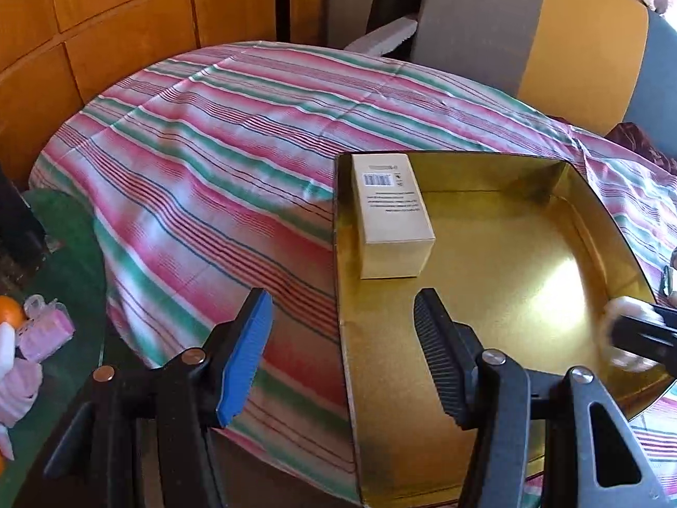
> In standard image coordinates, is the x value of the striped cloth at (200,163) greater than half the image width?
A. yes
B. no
B
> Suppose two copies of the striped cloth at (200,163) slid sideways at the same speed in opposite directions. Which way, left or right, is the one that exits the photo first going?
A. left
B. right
A
